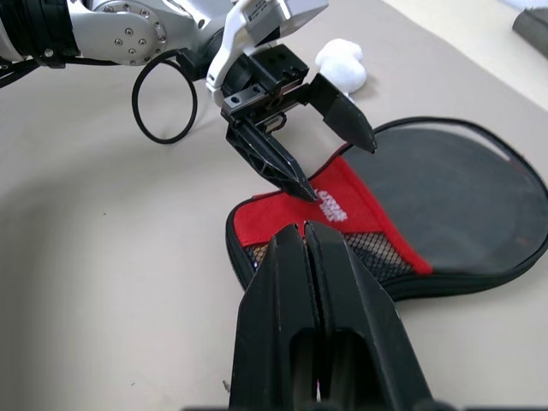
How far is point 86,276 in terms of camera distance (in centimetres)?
25.9

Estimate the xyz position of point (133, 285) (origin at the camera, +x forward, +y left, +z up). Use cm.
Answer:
(25.6, 10.4, -6.1)

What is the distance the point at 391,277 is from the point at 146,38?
25.9cm

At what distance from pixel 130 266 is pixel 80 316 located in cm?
4.8

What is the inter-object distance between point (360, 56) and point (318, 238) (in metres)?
0.38

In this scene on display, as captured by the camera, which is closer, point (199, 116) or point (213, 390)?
point (213, 390)

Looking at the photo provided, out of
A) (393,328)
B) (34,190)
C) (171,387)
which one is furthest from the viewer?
(34,190)

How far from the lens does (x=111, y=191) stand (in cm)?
30.8

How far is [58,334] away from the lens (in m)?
0.23

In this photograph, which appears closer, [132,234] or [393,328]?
[393,328]

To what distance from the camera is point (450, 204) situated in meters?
0.29

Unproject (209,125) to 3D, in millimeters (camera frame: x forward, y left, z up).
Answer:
(354, 63, 84)

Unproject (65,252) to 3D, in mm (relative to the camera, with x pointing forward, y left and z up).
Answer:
(271, 165, -38)

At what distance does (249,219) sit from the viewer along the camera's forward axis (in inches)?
10.44

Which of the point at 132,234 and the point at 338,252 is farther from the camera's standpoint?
the point at 132,234

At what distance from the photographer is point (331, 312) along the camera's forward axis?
0.06 metres

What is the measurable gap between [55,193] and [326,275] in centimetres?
31.5

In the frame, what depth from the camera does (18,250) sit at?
0.884 ft

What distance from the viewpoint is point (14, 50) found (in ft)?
0.80

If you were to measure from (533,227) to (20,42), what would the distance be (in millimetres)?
421

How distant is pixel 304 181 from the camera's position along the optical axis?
0.24m

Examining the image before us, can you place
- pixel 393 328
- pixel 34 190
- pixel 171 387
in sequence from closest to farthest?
pixel 393 328 < pixel 171 387 < pixel 34 190

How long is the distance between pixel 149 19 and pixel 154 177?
0.433 ft
